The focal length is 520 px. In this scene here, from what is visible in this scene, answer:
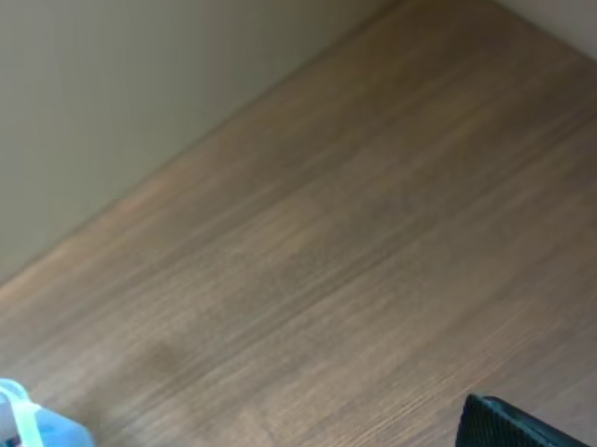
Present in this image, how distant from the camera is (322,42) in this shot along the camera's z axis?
0.64 m

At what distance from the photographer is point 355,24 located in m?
0.66

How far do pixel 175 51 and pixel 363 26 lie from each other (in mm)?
268

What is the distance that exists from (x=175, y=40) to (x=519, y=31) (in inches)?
15.45

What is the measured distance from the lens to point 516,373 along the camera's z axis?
1.518 feet

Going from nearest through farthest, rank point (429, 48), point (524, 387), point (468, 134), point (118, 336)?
point (524, 387) → point (118, 336) → point (468, 134) → point (429, 48)

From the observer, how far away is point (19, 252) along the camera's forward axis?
0.55 meters

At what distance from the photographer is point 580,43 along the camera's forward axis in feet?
1.93

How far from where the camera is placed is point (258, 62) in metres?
0.59

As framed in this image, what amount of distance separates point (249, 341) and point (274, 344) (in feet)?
0.08

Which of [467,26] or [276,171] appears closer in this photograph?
[276,171]

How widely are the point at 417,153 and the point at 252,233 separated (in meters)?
0.20

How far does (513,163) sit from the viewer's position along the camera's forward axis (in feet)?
1.81

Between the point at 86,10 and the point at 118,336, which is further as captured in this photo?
the point at 118,336

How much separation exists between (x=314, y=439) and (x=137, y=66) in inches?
15.07

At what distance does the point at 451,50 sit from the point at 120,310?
0.48 metres

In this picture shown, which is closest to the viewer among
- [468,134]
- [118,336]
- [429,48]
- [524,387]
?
[524,387]

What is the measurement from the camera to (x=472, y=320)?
0.49 m

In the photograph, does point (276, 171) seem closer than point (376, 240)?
No

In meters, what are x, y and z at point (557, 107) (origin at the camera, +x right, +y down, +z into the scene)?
(0.263, -0.119, 0.574)

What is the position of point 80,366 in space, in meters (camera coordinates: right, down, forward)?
(-0.229, 0.151, 0.515)

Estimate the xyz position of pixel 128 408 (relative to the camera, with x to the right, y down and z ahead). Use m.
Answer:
(-0.168, 0.183, 0.489)

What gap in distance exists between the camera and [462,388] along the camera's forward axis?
461 mm
